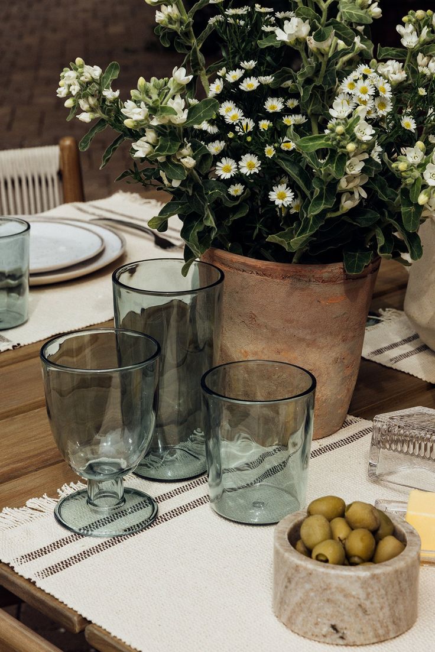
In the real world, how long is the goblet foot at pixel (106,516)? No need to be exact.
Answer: About 8 centimeters
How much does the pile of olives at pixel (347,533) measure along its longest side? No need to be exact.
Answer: About 7 centimeters
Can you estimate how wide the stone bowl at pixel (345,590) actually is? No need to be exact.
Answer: About 9 centimeters
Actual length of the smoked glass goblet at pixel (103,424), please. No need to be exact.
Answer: About 15 centimeters
